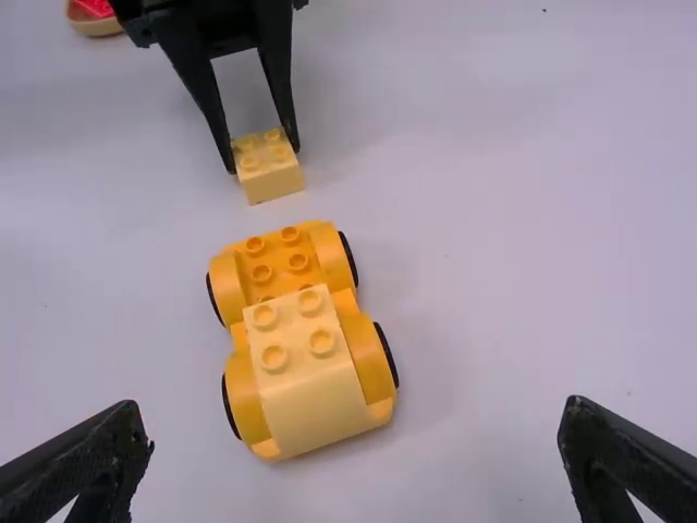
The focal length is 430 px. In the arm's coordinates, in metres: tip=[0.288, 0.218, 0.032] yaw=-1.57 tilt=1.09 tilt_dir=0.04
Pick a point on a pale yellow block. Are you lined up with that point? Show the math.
Pale yellow block: pixel (310, 376)
Going straight down, the gripper lands at: (369, 481)
Error right in the image ≈ -0.016 m
Error up in the image ≈ 0.024 m
Image right, in the arm's axes = (cos(yaw), sin(yaw)) = (cos(-1.57), sin(-1.57)) = (0.001, -1.000)
Image up, in the arm's axes = (-sin(yaw), cos(yaw)) = (1.000, 0.001)
Move = error right × image right + error up × image up = -0.016 × (0.001, -1.000) + 0.024 × (1.000, 0.001) = (0.024, 0.016) m
Target = tip + move = (0.288, 0.218) + (0.024, 0.016) = (0.312, 0.234) m
Length of the move = √(0.024² + 0.016²) = 0.029 m
Lined up (within 0.02 m)? 0.029 ≥ 0.02, so no
